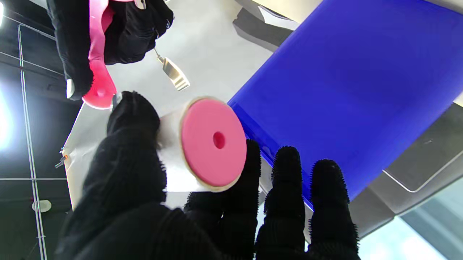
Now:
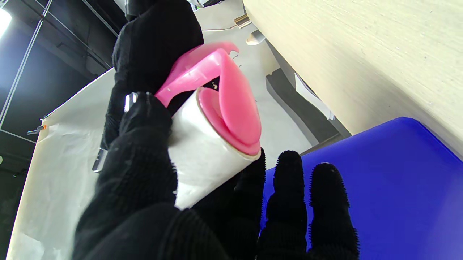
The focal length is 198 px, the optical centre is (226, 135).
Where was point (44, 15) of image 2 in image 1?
[22, 65]
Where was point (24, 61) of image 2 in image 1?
[26, 114]
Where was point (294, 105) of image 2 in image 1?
[268, 37]
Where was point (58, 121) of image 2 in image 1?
[74, 147]
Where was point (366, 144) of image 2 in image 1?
[314, 20]
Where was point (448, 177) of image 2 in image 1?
[393, 10]
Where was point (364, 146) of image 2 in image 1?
[312, 22]
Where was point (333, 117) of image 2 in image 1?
hidden
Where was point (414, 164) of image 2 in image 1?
[360, 15]
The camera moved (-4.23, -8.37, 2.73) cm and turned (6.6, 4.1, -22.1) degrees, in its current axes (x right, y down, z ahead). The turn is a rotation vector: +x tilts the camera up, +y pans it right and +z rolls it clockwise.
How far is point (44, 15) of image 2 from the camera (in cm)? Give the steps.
Match in image 1: (22, 65)
Lens distortion: small
Without the rotation = (22, 65) rotated by (-6.6, -4.1, 22.1) degrees = (43, 11)
Disparity in y = 11 - 15 = -4 px, too small to triangulate
Depth by eye ~ 325.5 cm
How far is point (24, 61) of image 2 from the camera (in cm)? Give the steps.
Match in image 1: (26, 114)
Lens distortion: small
Without the rotation = (26, 114) rotated by (-6.6, -4.1, 22.1) degrees = (22, 56)
Disparity in y = 56 - 61 = -5 px, too small to triangulate
Depth by eye ~ 261.6 cm
